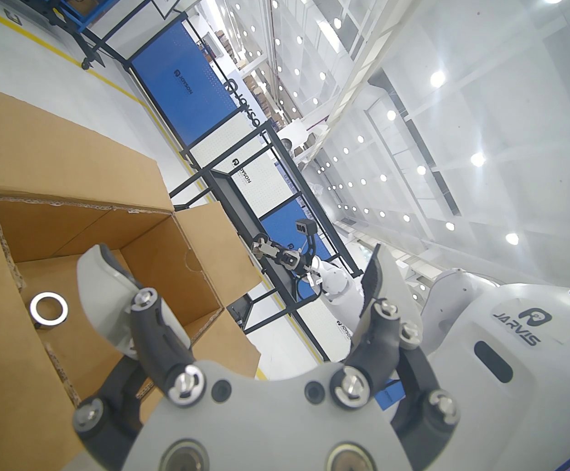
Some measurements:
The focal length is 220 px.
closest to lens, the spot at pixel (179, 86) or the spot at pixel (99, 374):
the spot at pixel (99, 374)
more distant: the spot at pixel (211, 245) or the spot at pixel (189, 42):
the spot at pixel (189, 42)
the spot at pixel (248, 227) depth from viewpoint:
1.04 m
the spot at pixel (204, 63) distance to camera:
2.71 m
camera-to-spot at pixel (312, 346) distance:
3.21 m
